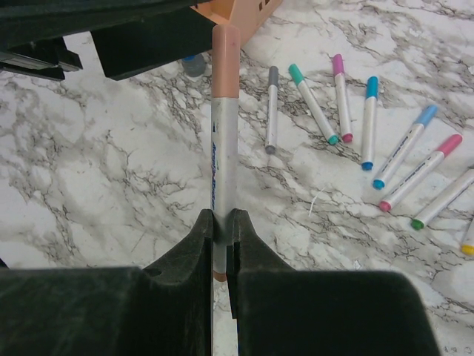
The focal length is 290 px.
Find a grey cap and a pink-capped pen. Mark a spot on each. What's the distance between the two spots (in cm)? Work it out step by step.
Grey cap: pixel (274, 70), depth ≈ 38.9 cm
Pink-capped pen: pixel (409, 183), depth ≈ 31.8 cm
Offset in the image plane ≈ 20.5 cm
Depth offset = 38.9 - 31.8 = 7.1 cm
Total distance = sqrt(offset in the image plane^2 + depth offset^2) = sqrt(20.5^2 + 7.1^2) = 21.7 cm
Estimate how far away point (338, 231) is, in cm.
32.5
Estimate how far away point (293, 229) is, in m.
0.334
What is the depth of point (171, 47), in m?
0.175
